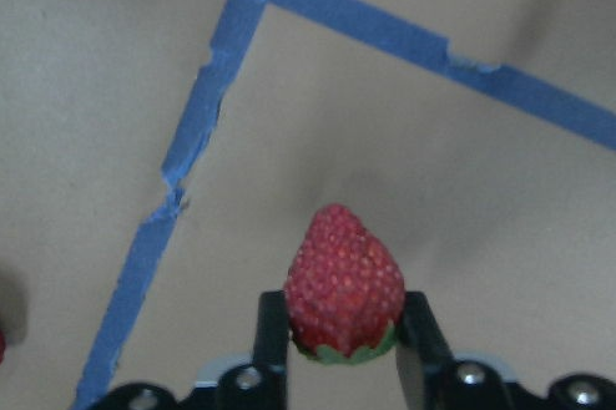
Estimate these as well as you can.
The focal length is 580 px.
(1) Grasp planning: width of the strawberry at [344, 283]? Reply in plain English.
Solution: Around 2.8 centimeters across.
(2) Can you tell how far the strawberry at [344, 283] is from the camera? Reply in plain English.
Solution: It's roughly 13.1 centimeters from the lens.
